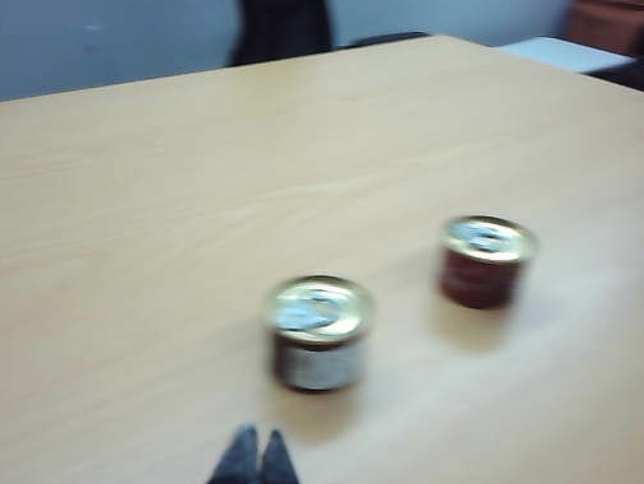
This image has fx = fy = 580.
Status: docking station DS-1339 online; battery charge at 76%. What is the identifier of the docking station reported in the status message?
The docking station identifier is DS-1339.

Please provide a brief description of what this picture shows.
The picture shows short metal cans with gold-coloured lids standing on a light wooden table, with dark gripper tips visible at the bottom edge and a blue-grey wall behind.

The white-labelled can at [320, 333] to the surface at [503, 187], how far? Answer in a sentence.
I get 297 mm.

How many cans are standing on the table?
There are two cans on the table.

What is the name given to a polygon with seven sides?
A heptagon.

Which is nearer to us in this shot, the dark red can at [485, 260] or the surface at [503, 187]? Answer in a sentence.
The closer one is the dark red can at [485, 260].

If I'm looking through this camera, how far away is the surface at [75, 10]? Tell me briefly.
1907 mm from the camera.

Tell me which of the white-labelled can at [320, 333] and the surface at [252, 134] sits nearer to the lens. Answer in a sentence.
It's the white-labelled can at [320, 333].

